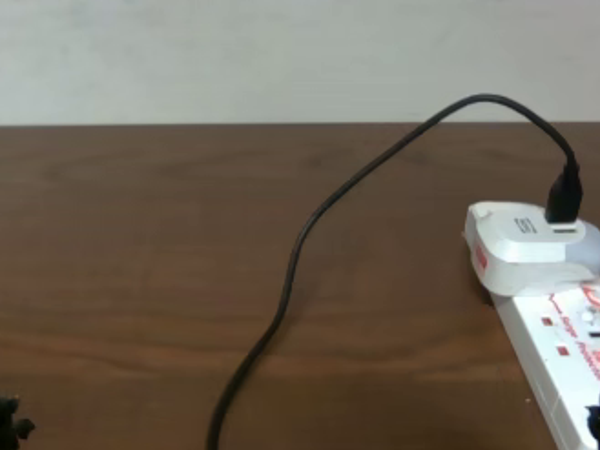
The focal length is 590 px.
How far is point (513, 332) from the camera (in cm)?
33.4
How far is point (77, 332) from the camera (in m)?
0.352
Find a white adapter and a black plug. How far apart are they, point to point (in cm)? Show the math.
White adapter: at (537, 259), depth ~ 32.2 cm
Black plug: at (566, 197), depth ~ 33.0 cm
Offset across the image ~ 3.9 cm
Depth offset = 33.0 - 32.2 = 0.8 cm
Straight-line distance = sqrt(offset across the image**2 + depth offset**2) = sqrt(3.9**2 + 0.8**2) = 4.0 cm
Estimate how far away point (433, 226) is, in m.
0.444
